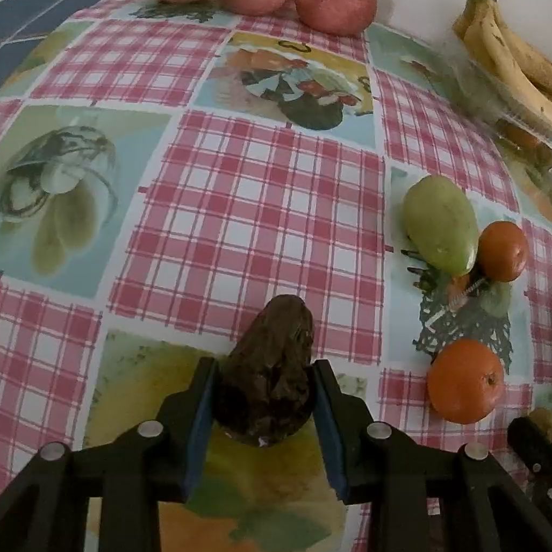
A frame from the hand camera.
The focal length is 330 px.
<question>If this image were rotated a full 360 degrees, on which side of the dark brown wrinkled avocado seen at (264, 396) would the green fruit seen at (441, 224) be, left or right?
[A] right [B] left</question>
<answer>[A]</answer>
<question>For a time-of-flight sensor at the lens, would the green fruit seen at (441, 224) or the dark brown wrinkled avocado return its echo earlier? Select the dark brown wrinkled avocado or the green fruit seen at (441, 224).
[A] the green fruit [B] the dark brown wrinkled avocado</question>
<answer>[B]</answer>
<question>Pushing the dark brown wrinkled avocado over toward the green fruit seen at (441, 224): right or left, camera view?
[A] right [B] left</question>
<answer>[A]</answer>
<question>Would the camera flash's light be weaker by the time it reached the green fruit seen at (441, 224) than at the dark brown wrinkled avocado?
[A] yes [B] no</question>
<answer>[A]</answer>
